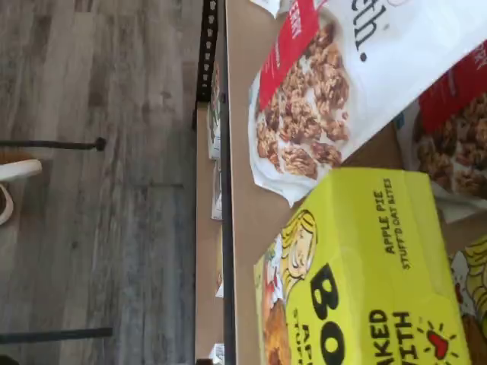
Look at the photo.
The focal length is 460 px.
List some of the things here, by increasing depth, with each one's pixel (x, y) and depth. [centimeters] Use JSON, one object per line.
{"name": "yellow snack box", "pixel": [360, 274], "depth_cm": 18.3}
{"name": "white granola bag", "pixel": [336, 72], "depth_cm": 26.1}
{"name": "white granola bag", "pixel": [442, 134], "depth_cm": 34.6}

